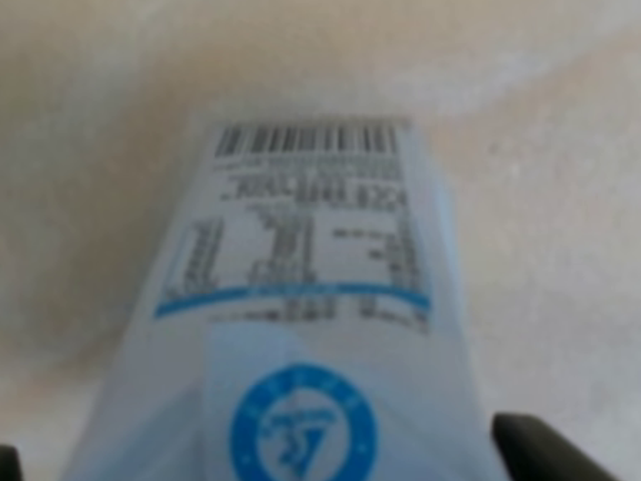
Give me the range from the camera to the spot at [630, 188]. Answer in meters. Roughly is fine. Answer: 0.17 meters
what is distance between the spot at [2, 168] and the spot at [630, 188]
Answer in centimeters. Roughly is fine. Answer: 12 centimeters
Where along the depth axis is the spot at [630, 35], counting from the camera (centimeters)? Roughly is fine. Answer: 16 centimeters
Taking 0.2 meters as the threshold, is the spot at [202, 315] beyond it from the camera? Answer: no
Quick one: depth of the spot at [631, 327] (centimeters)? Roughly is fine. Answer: 18 centimeters
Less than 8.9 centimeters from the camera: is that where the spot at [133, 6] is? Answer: no
